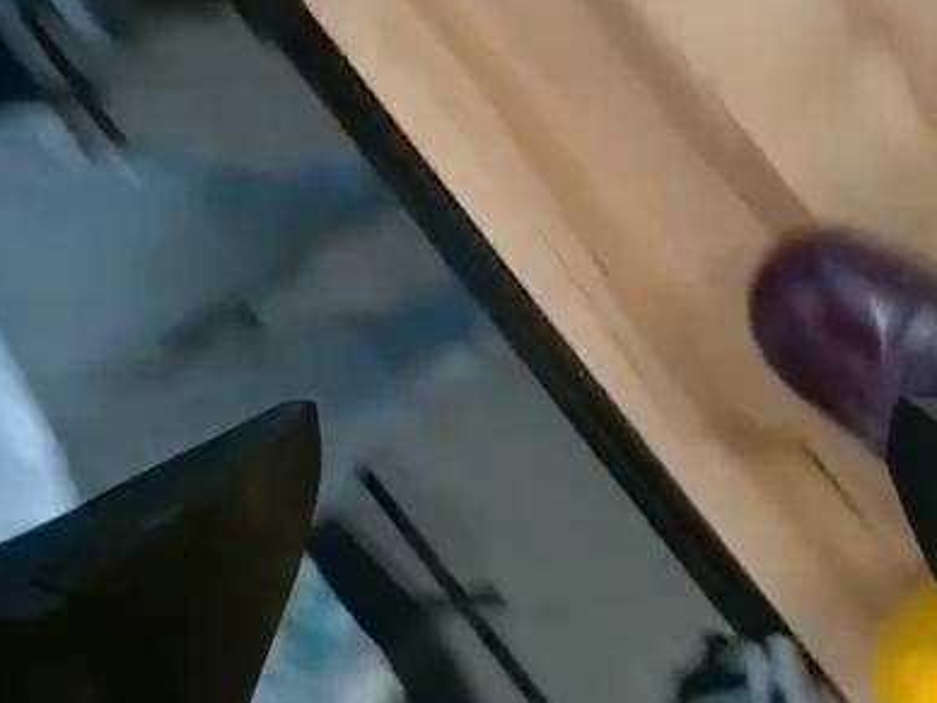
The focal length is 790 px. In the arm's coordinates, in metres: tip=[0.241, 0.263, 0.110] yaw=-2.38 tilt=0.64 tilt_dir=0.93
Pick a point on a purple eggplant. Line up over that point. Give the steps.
Purple eggplant: pixel (918, 356)
Where the gripper would land: (866, 209)
Error right in the image: about 0.023 m
Error up in the image: about -0.024 m
Image right, in the arm's axes = (cos(yaw), sin(yaw)) = (cos(-2.38), sin(-2.38)) = (-0.724, -0.690)
Image up, in the arm's axes = (-sin(yaw), cos(yaw)) = (0.690, -0.724)
Move = error right * image right + error up * image up = 0.023 * (-0.724, -0.690) + (-0.024) * (0.690, -0.724) = (-0.033, 0.002) m
Goal = tip + move = (0.241, 0.263) + (-0.033, 0.002) = (0.208, 0.265) m
Length of the move = sqrt((-0.033)^2 + 0.002^2) = 0.033 m
Already lined up (within 0.02 m)? 0.033 >= 0.02, so no
